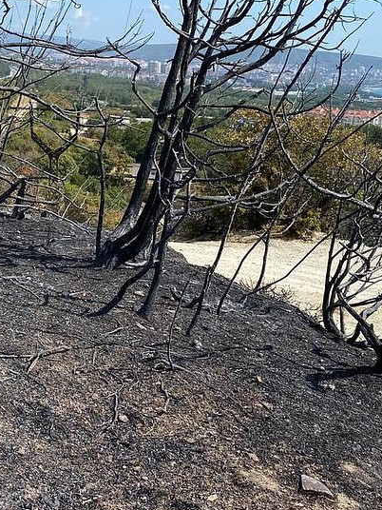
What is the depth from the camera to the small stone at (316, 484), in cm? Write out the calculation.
Edge pixels: (299, 487), (333, 494)
Physical size across the line of sight ≈ 13.6 cm
Size in pixels = sqrt((333 - 299)^2 + (494 - 487)^2) = 35 px
Focal length ≈ 790 px
Depth = focal length * physical size / size in pixels = 790 * 13.6 / 35 = 307.0 cm
